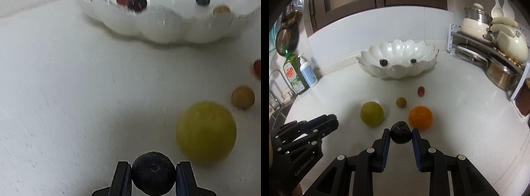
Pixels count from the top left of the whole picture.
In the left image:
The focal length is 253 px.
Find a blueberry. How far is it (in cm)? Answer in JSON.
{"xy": [153, 174], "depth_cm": 12.0}
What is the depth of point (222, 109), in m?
0.18
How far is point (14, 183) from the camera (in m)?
0.18
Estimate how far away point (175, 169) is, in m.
0.12
